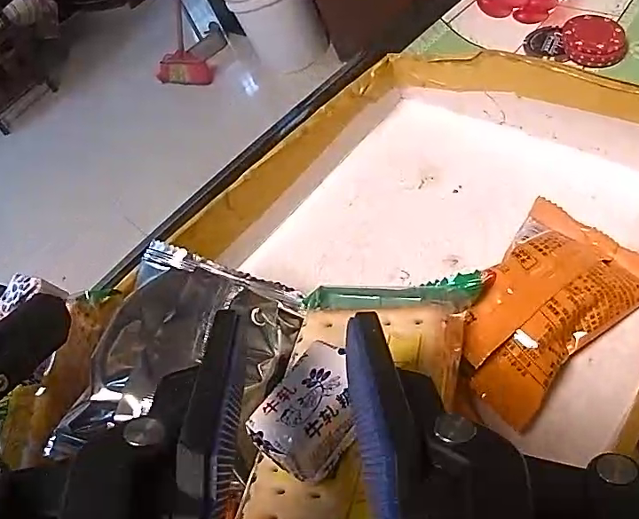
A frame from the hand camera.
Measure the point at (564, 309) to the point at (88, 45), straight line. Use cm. About 357.7cm.
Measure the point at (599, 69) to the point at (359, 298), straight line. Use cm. About 20.1cm.
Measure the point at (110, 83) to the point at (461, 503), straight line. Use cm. About 279.5cm.
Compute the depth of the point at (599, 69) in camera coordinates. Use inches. Its depth is about 10.2in.
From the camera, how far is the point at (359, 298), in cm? It's about 17.1cm away.
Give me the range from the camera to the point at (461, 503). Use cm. It's roughly 6.6cm from the lens.
